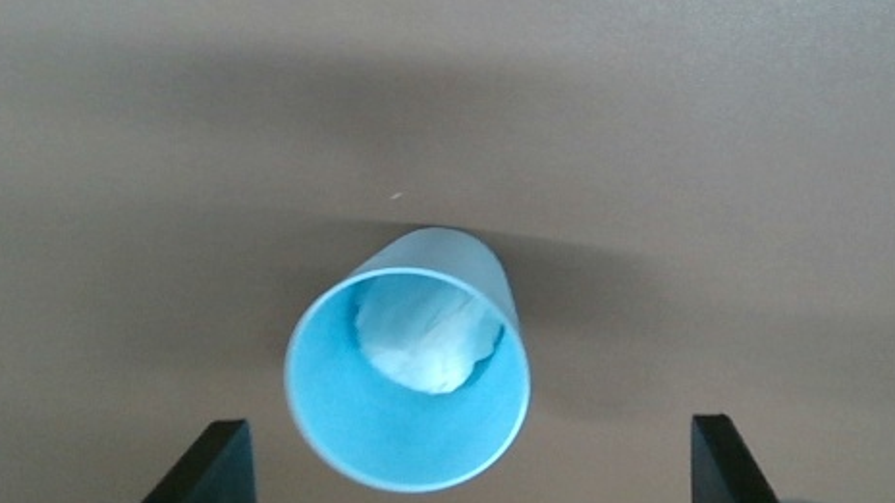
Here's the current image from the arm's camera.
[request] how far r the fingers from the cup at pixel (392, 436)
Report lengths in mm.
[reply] Something like 110 mm.
